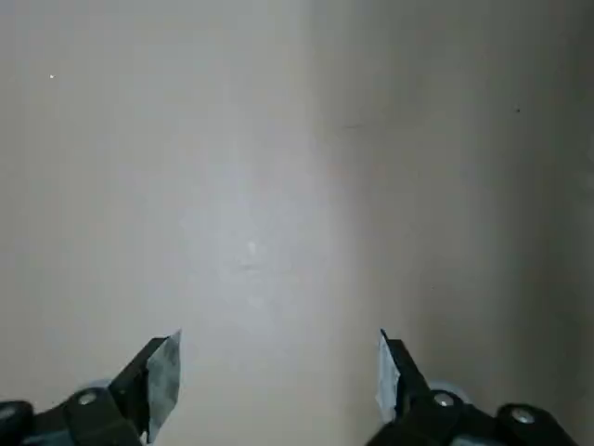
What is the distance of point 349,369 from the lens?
50.4cm

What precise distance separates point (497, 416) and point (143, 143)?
17.88 inches

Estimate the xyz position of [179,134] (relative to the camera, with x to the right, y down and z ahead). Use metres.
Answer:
(-0.145, -0.115, 0.439)

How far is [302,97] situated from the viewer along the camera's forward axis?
0.42 metres

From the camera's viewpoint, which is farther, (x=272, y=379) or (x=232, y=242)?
(x=272, y=379)

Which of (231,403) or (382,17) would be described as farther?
(231,403)

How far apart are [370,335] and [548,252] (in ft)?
0.81

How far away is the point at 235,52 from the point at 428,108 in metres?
0.23

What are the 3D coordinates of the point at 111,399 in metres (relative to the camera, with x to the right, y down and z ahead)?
(-0.051, 0.047, 0.098)

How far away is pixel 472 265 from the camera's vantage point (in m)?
0.46

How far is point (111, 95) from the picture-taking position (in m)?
0.43

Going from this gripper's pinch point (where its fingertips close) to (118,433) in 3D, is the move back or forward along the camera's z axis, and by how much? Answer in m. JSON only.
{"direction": "back", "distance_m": 0.079}

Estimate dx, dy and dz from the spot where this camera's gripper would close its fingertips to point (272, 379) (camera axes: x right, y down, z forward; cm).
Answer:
(-3.0, 16.7, 36.0)

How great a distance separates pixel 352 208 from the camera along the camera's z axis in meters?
0.45

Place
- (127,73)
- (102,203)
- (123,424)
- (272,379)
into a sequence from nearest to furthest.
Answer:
(123,424)
(127,73)
(102,203)
(272,379)

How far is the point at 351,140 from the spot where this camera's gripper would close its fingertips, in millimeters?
321

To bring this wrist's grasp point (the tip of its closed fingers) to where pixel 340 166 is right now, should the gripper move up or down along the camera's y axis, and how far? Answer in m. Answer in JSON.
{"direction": "up", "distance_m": 0.125}

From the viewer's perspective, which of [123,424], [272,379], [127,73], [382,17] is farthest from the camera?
[272,379]

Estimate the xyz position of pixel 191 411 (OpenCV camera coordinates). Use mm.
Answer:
(-161, 275, 538)

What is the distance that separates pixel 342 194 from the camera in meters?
0.45

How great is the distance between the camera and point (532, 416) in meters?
0.09

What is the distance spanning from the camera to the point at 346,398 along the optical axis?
516 mm

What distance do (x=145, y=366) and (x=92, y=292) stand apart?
45.2 cm

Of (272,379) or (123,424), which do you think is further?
(272,379)

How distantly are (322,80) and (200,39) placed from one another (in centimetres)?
14.8

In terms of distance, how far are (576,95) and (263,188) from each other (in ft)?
1.22

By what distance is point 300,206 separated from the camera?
452 millimetres
